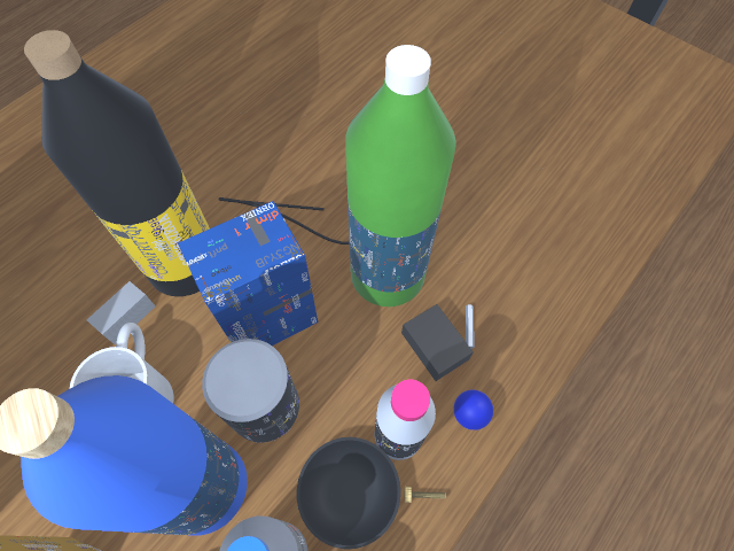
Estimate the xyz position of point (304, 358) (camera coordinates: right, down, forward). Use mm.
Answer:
(-68, 91, 586)

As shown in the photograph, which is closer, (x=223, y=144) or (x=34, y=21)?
(x=223, y=144)

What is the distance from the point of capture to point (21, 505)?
1.697ft

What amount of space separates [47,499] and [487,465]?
1.287 ft

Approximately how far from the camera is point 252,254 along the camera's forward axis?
1.521 ft

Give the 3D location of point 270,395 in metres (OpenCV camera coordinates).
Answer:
(-0.083, 0.102, 0.457)

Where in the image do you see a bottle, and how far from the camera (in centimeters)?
[397, 180], 40.5 centimeters

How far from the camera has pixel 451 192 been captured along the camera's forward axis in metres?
0.687

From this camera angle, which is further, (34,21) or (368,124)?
(34,21)

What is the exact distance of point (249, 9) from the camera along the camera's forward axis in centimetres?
84.0

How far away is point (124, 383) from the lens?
1.063 feet

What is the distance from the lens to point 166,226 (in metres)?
0.502

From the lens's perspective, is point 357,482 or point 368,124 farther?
point 357,482

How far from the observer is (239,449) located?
0.542 m

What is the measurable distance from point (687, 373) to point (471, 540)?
734 mm

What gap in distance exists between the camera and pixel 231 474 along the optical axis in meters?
0.462

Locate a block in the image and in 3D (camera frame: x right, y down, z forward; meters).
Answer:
(120, 311), at (-0.264, 0.039, 0.574)

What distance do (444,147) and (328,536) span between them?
0.358m

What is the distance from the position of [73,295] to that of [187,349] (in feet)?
0.507
